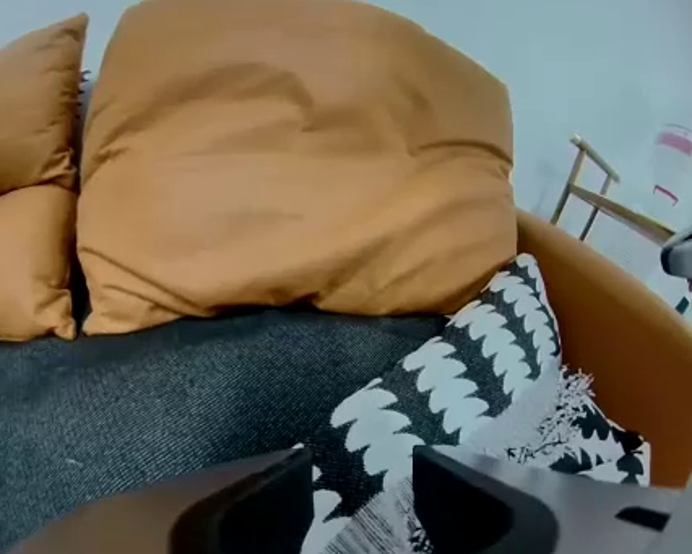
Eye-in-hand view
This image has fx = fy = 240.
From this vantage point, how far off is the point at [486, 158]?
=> The depth is 26.8 cm.
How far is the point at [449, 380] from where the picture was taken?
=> Estimated at 15.6 cm.
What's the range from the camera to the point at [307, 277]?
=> It's 20.7 cm away.
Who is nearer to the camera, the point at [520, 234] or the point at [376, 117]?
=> That would be the point at [376, 117].
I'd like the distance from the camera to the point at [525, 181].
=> I'd estimate 57.3 cm.
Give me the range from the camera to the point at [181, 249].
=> Roughly 17.7 cm from the viewpoint.
